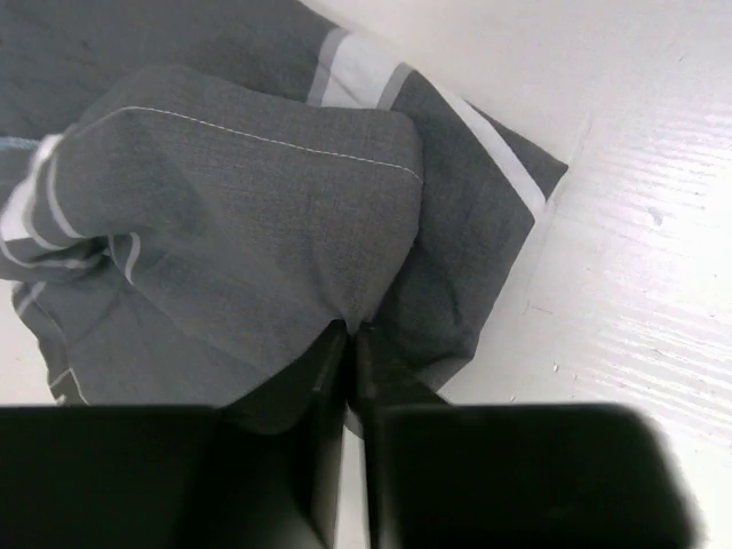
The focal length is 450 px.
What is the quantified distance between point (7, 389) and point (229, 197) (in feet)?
0.96

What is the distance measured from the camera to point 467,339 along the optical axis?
0.16m

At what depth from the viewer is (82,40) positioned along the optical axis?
9.09 inches

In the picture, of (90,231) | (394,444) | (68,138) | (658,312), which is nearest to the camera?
(394,444)

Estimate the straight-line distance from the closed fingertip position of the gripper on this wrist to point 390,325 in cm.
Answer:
2.3

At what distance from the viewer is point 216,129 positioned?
142 mm

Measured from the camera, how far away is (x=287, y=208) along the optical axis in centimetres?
14.1

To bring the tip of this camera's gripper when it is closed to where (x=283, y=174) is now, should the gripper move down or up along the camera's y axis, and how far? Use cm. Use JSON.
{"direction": "up", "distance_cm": 5.0}

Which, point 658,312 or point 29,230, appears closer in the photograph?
point 658,312

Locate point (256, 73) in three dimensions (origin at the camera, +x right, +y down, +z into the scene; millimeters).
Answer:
(-46, -86, 184)

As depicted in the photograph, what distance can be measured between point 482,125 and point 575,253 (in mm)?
52

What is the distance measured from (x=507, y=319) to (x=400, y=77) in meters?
0.09

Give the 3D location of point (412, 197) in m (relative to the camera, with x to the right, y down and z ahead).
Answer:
(0.014, -0.027, 0.146)

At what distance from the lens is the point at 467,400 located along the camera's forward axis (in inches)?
6.51

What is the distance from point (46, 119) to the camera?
24.7cm

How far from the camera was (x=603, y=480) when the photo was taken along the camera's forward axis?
0.03 m

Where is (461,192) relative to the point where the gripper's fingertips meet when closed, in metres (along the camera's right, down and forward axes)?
(0.037, -0.046, 0.001)

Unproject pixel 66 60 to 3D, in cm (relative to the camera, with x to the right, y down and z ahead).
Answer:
(-16.2, -11.8, 23.7)

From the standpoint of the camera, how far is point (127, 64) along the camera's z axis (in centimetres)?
21.9

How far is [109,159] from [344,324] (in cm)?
9.9

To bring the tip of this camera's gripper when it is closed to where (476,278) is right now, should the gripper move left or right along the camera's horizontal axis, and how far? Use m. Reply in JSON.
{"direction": "right", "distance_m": 0.042}

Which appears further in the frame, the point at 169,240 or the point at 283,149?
the point at 169,240

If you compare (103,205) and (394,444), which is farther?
(103,205)

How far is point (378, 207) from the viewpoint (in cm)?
14.2

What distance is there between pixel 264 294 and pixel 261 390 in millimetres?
93

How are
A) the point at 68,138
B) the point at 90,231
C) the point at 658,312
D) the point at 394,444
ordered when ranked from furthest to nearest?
the point at 90,231 → the point at 68,138 → the point at 658,312 → the point at 394,444

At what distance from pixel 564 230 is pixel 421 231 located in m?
0.05
